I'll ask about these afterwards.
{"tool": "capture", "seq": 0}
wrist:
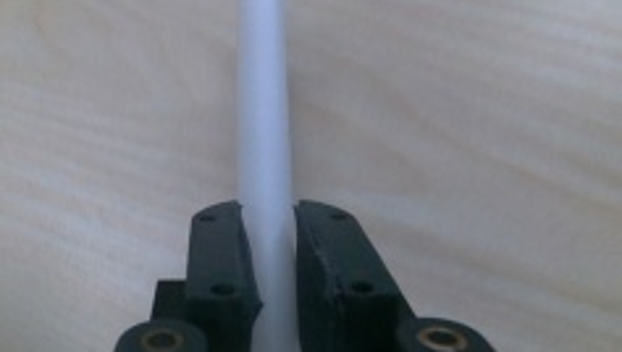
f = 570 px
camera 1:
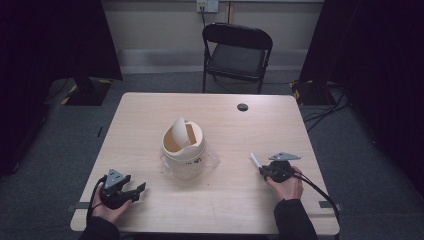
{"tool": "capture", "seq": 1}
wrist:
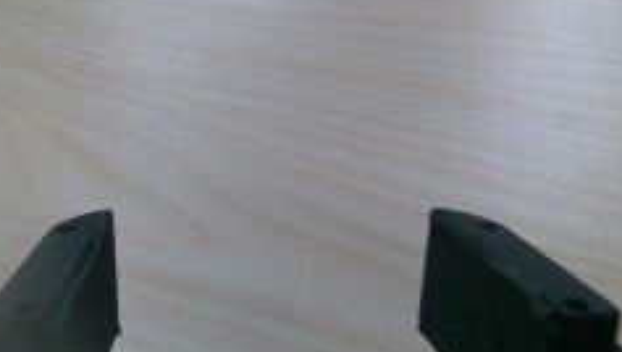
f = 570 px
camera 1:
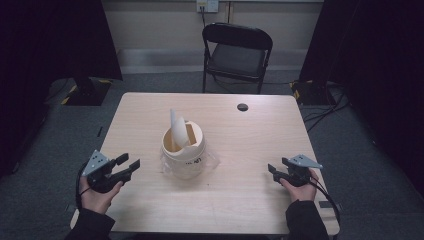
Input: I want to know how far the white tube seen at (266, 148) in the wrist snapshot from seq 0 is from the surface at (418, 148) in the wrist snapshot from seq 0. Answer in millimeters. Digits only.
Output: 47
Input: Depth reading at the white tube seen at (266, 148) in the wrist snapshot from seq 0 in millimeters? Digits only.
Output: 113
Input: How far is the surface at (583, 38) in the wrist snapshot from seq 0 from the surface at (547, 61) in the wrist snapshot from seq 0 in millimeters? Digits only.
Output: 14
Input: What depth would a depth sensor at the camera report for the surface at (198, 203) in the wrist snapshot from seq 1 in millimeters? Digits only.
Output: 157
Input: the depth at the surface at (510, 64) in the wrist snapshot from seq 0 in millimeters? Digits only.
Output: 160
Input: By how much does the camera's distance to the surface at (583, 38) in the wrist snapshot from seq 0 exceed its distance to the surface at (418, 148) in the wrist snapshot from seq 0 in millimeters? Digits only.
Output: 22
